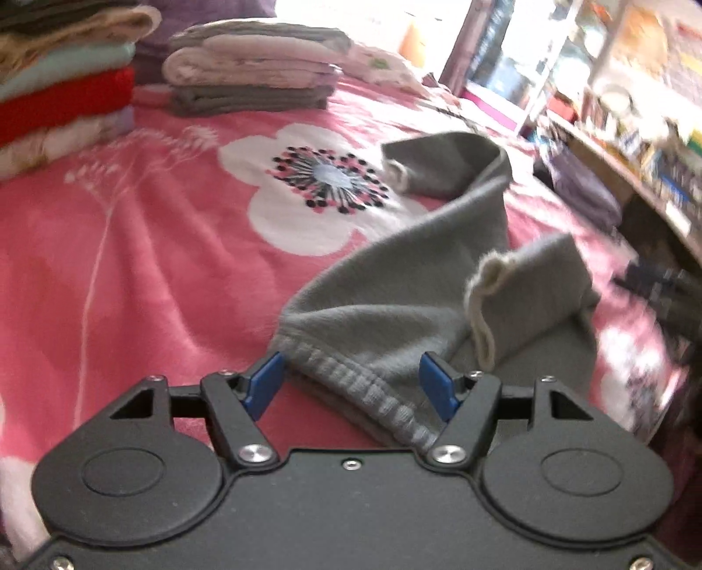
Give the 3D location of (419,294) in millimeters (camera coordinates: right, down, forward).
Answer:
(43, 7, 210)

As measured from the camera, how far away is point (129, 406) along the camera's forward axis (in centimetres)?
7.3

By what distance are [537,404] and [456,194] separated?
11.88 inches

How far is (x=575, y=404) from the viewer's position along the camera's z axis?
7.2cm

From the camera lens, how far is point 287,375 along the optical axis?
0.163m

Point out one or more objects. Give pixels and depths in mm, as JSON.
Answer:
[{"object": "grey garment", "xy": [395, 290], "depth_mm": 202}, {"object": "pale cuff", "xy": [487, 290], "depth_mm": 203}]

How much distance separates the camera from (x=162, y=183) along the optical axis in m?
0.233

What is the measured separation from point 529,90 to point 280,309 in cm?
211.0

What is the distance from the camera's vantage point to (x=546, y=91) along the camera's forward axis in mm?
1404

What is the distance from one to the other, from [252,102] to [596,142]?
140.4cm

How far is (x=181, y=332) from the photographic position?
0.158 meters

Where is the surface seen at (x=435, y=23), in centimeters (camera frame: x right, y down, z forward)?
(76.3, -241.0, 224.5)

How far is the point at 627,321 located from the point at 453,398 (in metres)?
0.414

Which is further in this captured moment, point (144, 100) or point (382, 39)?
point (382, 39)

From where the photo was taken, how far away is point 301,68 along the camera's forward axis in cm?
37.5

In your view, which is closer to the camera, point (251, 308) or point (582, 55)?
point (251, 308)

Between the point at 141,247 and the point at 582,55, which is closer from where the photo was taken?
the point at 141,247

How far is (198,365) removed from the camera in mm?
150
